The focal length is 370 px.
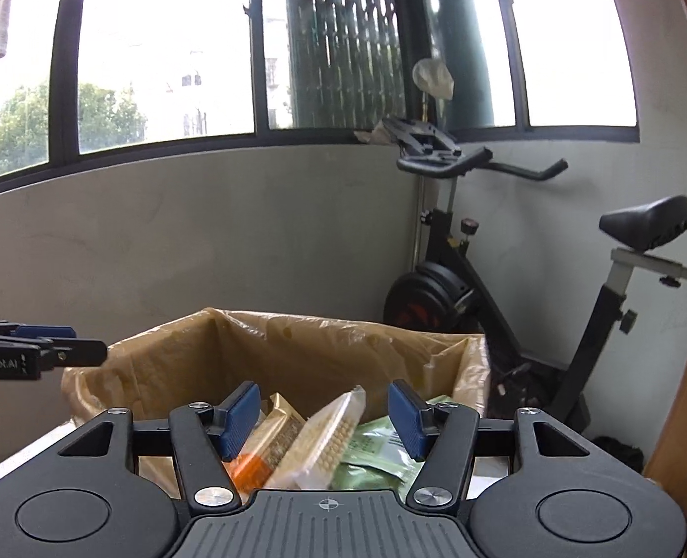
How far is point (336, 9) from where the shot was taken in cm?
139.2

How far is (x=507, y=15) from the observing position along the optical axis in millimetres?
1049

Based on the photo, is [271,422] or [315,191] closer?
[271,422]

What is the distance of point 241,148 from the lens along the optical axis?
44.11 inches

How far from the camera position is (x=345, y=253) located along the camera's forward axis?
1387mm

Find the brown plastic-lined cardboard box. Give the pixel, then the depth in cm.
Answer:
(292, 336), 34.5 cm

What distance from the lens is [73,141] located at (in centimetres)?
95.2

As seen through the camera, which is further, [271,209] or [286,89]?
[286,89]

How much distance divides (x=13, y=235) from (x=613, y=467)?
1296mm

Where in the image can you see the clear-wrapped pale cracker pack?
[324, 438]

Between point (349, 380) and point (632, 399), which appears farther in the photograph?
point (632, 399)

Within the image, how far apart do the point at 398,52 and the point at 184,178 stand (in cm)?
120.1

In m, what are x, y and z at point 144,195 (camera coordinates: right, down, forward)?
(-0.598, -0.260, 0.995)

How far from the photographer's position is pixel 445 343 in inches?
11.16

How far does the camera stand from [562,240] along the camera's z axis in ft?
3.263

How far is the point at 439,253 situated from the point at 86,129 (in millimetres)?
1247

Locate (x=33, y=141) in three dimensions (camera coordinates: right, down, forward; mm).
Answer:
(-1041, -493, 873)

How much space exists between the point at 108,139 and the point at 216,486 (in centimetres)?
134.6

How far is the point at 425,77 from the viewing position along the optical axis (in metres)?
1.342
